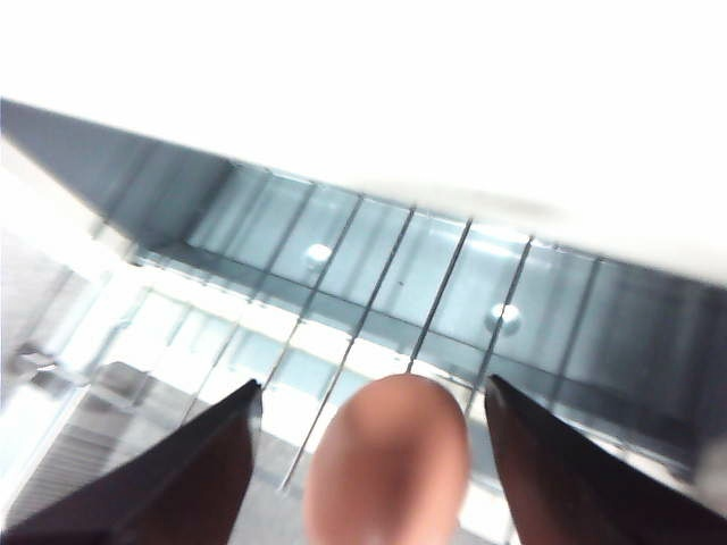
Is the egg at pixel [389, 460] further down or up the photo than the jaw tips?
Down.

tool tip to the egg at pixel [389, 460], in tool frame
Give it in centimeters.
0.3 centimeters to the right, 2.0 centimeters down, 0.0 centimeters forward.

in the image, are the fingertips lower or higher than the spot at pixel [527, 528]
Higher.

